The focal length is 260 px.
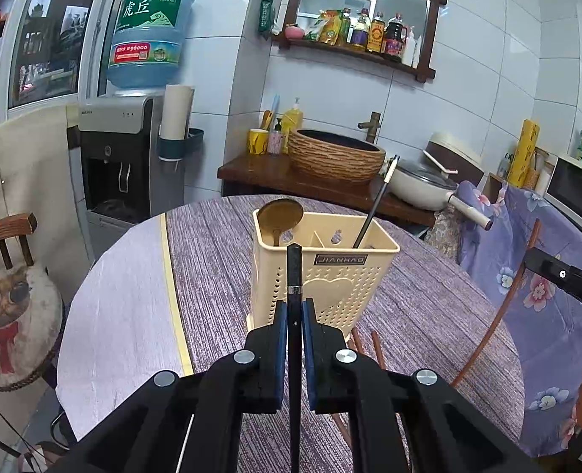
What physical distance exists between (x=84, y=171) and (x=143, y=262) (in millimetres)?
636

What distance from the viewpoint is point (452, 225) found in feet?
2.66

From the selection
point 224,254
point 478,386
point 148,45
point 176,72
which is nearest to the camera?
point 478,386

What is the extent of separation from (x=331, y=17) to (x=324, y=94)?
0.39m

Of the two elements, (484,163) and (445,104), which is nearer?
(445,104)

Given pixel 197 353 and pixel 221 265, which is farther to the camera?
pixel 221 265

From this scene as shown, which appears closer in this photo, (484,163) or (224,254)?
(224,254)

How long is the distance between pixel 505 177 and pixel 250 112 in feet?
4.35

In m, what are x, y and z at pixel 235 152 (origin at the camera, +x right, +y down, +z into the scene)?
(-0.223, -0.339, 0.989)

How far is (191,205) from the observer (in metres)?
0.56

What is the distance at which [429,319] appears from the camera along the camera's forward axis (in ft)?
1.24

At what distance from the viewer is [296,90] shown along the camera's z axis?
108.8cm

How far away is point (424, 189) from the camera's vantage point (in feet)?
2.54

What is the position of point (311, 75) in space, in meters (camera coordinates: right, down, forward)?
(0.093, -0.755, 1.043)

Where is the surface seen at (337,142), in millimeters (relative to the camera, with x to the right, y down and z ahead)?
(204, -420, 1092)

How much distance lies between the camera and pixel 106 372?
203 mm

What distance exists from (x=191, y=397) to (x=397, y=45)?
123.7 cm

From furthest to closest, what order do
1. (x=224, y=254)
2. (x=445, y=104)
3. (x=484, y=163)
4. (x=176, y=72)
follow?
(x=484, y=163), (x=445, y=104), (x=176, y=72), (x=224, y=254)

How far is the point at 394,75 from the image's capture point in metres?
0.98

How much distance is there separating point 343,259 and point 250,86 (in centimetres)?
97.3

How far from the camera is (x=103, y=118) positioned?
57.2 centimetres

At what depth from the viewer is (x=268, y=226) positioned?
26.4 cm

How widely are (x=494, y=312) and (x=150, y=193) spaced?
0.99 m
